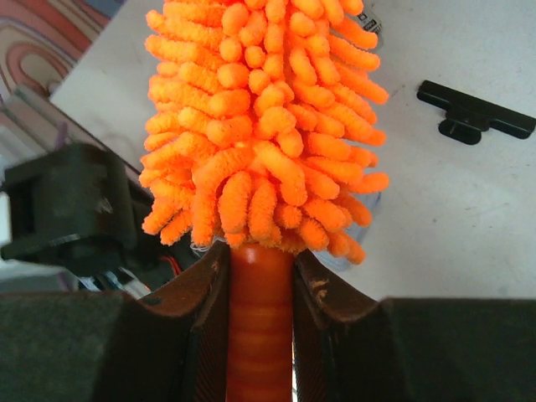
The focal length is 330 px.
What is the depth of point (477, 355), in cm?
3.1
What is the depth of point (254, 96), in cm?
11.3
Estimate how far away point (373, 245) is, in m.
0.294
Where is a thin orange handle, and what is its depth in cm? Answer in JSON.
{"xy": [260, 358], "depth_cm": 10.7}
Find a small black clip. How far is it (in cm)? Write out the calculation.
Pixel: (470, 116)
Edges: (464, 142), (480, 99)
Size in pixels = √((480 - 464)² + (142 - 99)²) = 46 px
True size ≈ 4.2 cm
Distance = focal length × true size / size in pixels = 330 × 4.2 / 46 = 30.1 cm
